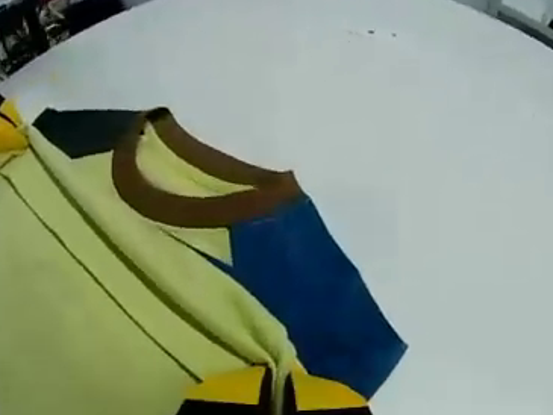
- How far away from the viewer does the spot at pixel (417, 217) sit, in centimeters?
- 17.4 cm
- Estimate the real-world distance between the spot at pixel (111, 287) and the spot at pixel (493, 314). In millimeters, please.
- 195 mm
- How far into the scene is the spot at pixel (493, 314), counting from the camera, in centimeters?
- 13.3 cm
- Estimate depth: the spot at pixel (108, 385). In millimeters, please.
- 107 mm
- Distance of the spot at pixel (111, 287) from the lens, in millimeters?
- 136 mm
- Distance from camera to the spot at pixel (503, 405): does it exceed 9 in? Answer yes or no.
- no
